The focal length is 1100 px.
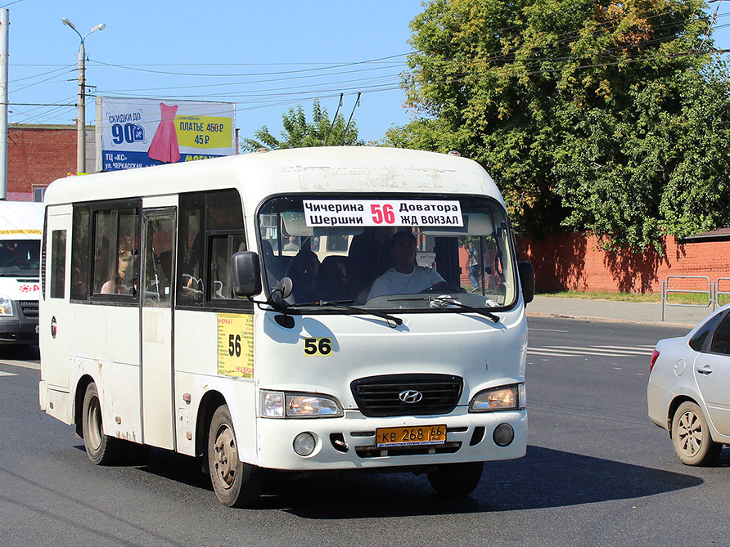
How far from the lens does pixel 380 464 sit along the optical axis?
7.21m

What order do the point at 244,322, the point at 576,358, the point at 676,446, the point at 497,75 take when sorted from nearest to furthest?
the point at 244,322 < the point at 676,446 < the point at 576,358 < the point at 497,75

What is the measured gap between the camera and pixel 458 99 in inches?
1814

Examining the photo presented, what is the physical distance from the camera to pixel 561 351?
68.7 ft

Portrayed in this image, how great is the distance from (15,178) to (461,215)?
6232 cm

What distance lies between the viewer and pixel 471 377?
7.45m

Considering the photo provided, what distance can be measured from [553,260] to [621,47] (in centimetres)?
1021

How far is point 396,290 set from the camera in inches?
298

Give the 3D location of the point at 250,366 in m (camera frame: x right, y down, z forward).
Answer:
(-0.76, 0.62, 7.30)

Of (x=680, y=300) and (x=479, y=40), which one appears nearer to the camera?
(x=680, y=300)

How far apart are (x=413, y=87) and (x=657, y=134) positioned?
11571mm

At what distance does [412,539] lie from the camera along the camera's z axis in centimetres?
675

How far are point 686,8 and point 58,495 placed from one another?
3782 cm

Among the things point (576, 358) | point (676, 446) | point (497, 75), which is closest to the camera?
point (676, 446)

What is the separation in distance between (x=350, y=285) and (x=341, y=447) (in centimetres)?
111

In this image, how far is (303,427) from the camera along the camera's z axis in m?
7.08

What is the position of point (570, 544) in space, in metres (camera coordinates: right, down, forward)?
(1.23, 1.62, 6.57)

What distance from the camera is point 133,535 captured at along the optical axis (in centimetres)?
695

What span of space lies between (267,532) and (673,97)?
36.3 metres

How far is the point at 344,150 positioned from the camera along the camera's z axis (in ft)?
26.2

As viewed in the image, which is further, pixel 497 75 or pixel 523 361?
pixel 497 75

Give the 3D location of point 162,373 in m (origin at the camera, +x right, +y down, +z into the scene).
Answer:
(-1.58, 0.78, 8.60)

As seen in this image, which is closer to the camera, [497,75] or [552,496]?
[552,496]
